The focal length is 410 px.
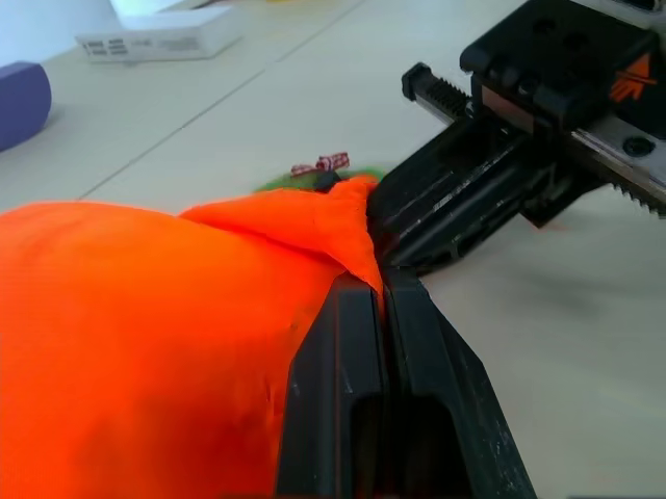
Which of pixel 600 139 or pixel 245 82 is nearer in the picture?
pixel 600 139

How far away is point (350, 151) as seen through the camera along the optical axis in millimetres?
239

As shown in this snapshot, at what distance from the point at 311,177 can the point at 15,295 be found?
0.120m

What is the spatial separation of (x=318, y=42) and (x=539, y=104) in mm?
363

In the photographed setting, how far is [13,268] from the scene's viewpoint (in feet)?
0.477

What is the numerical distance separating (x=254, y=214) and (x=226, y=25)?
405 millimetres

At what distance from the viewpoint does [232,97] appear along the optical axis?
343 millimetres

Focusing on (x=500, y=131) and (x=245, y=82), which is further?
(x=245, y=82)

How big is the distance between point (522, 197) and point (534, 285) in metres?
0.043

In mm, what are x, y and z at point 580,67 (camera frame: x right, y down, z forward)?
(65, -48, 106)

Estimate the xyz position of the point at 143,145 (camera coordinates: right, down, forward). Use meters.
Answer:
(-0.141, -0.079, 0.303)

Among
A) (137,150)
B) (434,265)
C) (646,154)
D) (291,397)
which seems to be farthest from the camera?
(137,150)

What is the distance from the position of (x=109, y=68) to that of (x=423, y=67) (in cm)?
45.7

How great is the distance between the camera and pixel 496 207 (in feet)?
0.388

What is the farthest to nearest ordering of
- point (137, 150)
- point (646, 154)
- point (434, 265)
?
point (137, 150) > point (434, 265) > point (646, 154)

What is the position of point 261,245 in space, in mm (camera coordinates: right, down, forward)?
(-22, -2, 126)

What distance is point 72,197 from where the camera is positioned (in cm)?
26.5

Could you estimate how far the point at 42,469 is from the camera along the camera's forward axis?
0.356ft

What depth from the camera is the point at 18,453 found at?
113mm

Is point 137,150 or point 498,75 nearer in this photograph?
point 498,75

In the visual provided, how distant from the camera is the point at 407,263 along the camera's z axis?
0.119m

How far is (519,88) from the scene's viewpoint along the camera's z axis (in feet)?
0.371

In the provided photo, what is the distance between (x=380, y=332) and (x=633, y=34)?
0.103m
